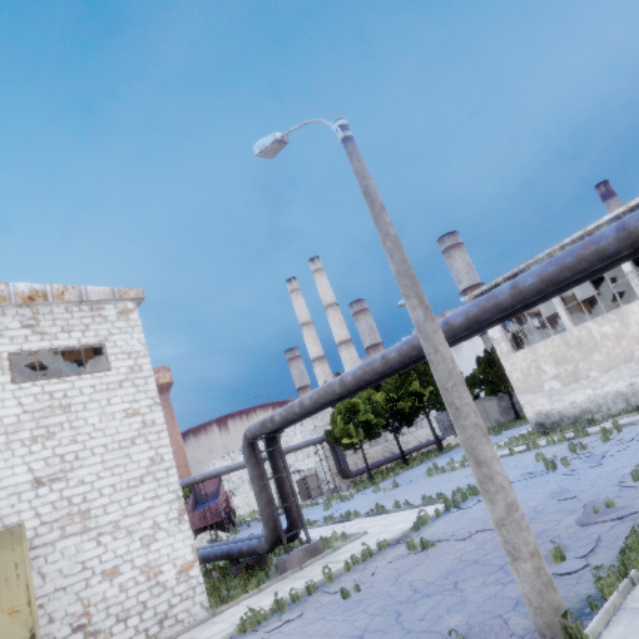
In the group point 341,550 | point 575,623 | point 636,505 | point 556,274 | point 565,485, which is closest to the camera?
point 575,623

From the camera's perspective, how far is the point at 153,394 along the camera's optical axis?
17.0m

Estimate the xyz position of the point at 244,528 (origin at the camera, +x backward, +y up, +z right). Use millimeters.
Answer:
(-43166, -18809, -6681)

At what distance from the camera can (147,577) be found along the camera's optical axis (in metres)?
14.6

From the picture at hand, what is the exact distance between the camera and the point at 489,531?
13008mm

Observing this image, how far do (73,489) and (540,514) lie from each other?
1340 cm

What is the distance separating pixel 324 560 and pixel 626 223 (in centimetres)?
1445

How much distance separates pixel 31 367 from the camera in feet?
64.3

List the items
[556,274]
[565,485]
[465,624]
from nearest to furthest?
[465,624] < [556,274] < [565,485]

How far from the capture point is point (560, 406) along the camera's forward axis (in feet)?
92.8

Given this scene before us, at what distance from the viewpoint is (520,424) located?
148ft

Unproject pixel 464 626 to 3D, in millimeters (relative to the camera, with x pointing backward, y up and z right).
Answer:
(-7899, -5074, 2406)

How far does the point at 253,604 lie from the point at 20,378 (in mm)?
15127

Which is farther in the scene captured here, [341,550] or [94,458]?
[341,550]

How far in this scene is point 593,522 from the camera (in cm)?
1063

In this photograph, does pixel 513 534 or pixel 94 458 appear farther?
pixel 94 458

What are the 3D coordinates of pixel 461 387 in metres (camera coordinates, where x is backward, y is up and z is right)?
(-7.43, -1.06, 2.23)

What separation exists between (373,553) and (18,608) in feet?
31.6

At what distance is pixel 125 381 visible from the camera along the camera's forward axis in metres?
16.6

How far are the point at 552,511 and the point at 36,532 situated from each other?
1415 centimetres

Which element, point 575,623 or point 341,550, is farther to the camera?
point 341,550

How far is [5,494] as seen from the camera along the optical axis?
13.4 m

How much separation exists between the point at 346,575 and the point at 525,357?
20.6m
